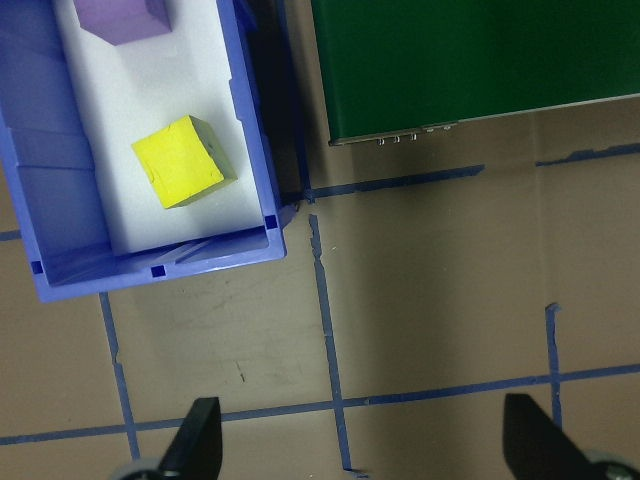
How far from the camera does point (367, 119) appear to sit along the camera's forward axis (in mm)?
410

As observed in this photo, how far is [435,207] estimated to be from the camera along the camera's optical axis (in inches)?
19.49

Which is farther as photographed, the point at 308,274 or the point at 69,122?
the point at 308,274

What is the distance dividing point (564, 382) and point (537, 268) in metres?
0.137

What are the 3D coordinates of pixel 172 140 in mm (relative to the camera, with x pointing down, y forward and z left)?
(-86, 401, 131)

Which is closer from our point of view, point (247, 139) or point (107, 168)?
point (247, 139)

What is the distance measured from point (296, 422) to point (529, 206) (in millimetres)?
356

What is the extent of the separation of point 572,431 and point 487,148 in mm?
338

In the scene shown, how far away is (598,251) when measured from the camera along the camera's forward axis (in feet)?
1.626

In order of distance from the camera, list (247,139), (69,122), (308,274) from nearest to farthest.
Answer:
(247,139) < (69,122) < (308,274)

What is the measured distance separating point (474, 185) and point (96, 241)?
38.7 centimetres

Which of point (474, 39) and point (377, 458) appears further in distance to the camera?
point (377, 458)

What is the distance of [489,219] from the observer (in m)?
0.495

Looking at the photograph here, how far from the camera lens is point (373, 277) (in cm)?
51.0

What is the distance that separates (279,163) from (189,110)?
0.104 metres

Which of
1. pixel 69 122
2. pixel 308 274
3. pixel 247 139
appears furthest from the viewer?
pixel 308 274

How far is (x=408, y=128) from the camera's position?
41.0 centimetres

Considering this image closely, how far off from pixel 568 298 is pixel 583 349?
0.062 metres

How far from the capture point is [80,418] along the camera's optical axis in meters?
0.550

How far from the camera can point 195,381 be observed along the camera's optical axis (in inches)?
21.14

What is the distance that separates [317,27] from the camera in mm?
406

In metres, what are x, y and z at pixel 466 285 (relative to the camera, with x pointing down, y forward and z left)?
(0.049, 0.507, -0.156)

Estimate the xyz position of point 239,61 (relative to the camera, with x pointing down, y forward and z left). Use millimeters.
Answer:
(-135, 348, 64)
